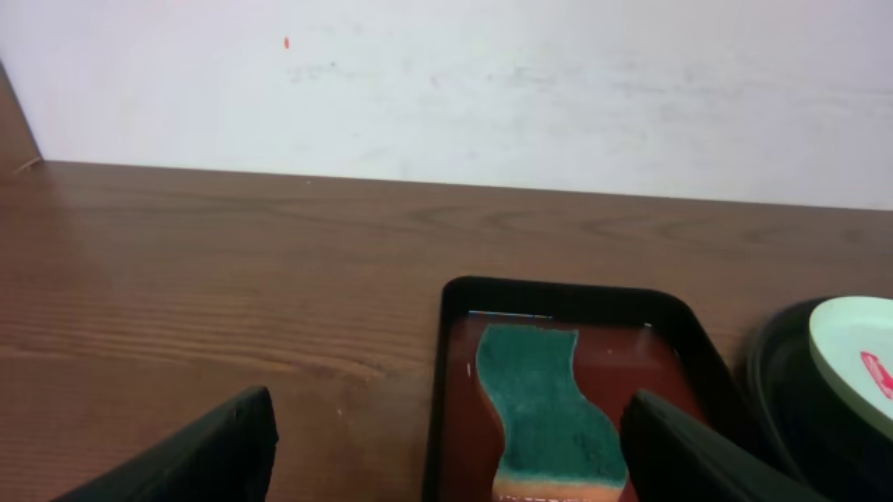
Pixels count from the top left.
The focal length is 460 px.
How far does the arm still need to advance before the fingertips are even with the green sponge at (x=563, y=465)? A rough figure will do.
roughly 9 centimeters

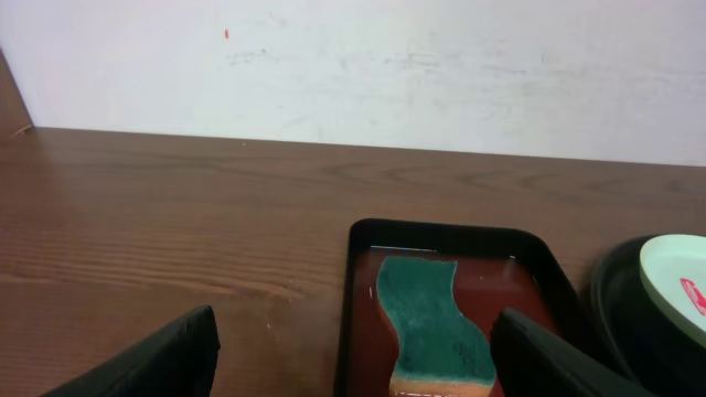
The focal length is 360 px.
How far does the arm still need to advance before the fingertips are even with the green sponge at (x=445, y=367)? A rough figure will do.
roughly 9 centimeters

